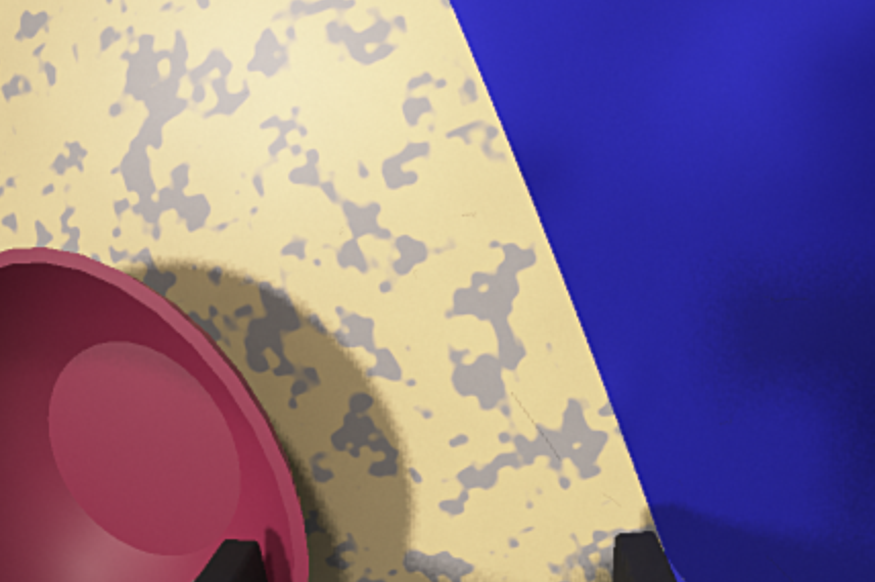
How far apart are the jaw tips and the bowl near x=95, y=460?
96 mm

